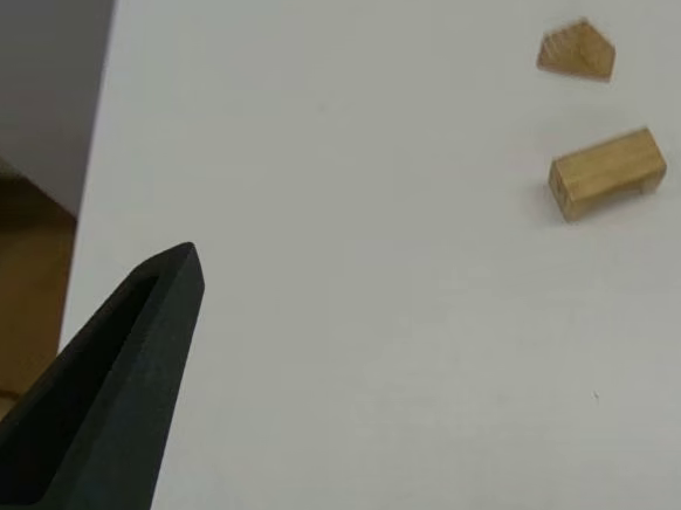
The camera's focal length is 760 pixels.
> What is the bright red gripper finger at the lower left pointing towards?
The gripper finger is black, not red.
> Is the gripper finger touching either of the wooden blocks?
No, it isn't touching them.
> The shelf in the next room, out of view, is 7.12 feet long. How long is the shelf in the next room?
7.12 feet
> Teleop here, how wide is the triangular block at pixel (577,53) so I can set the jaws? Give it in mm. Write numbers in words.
Forty-eight millimetres
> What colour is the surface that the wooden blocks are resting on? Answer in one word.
White
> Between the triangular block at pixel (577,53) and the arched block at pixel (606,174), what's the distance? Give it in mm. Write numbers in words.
Ninety-five millimetres
